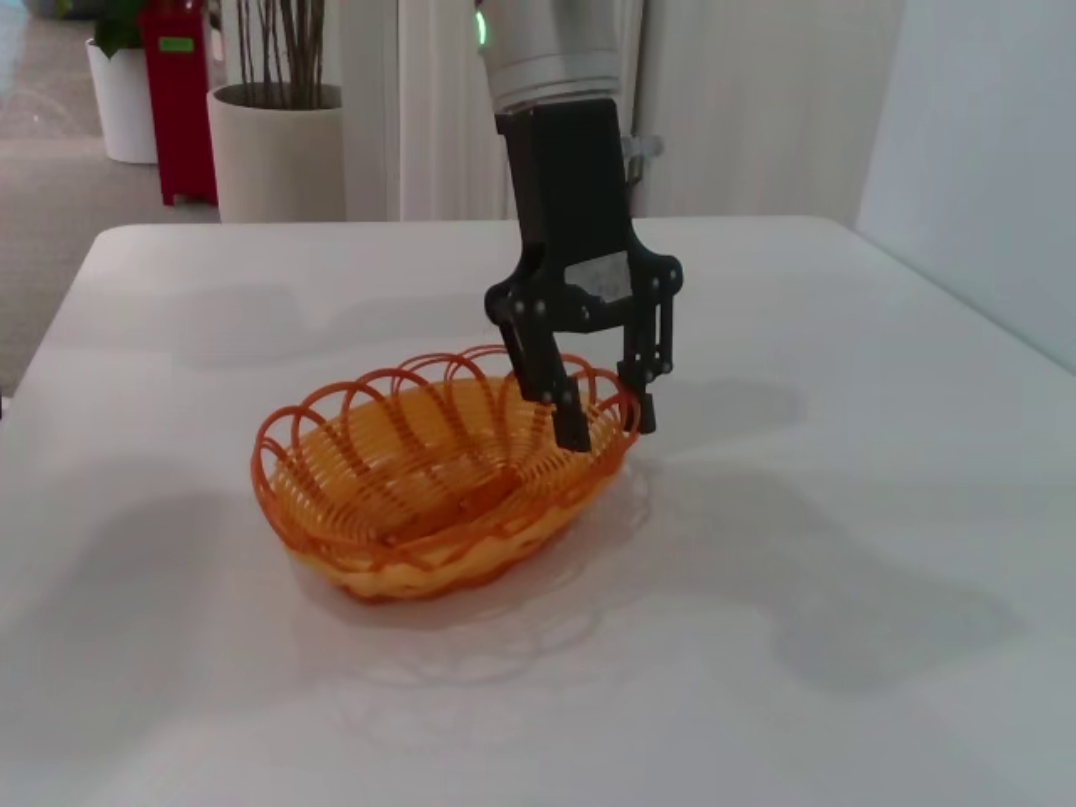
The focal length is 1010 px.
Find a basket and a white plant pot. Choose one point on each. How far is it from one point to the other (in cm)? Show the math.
Basket: at (431, 479), depth ≈ 45.0 cm
White plant pot: at (121, 79), depth ≈ 333.8 cm
Gap in the image plane ≈ 172.2 cm
Depth gap = 333.8 − 45.0 = 288.8 cm
Straight-line distance = √(gap in the image plane² + depth gap²) = √(172.2² + 288.8²) = 336.2 cm
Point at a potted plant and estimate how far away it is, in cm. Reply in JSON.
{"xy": [274, 121], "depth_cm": 235.5}
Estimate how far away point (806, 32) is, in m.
1.06
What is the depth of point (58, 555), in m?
0.41
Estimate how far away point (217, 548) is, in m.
0.41
